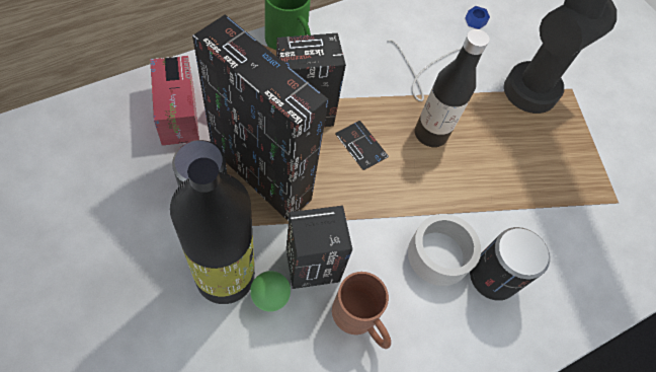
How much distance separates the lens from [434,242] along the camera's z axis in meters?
0.843

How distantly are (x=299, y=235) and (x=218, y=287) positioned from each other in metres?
0.128

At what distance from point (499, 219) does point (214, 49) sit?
20.57 inches

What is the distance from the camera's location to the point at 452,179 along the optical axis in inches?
35.34

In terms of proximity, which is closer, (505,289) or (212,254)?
(212,254)

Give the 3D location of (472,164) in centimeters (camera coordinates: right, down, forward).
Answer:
(24.3, -3.6, 91.6)

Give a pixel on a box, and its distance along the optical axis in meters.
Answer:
[260,115], 0.652 meters

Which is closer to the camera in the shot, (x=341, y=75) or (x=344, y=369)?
(x=344, y=369)

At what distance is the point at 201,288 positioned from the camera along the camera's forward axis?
28.38 inches

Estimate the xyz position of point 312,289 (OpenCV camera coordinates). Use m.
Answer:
(-0.023, 0.152, 0.786)

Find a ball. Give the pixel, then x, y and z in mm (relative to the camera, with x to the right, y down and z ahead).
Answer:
(270,291), at (-78, 143, 722)

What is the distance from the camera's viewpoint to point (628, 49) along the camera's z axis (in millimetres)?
1083

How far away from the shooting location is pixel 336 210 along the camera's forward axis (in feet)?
2.299

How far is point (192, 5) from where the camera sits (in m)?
1.216

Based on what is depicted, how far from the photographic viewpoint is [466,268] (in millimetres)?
776

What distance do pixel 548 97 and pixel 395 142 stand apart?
28.2 cm

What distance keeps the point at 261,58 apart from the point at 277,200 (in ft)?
0.783

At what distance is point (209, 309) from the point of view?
756 mm

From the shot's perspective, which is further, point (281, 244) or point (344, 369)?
point (281, 244)
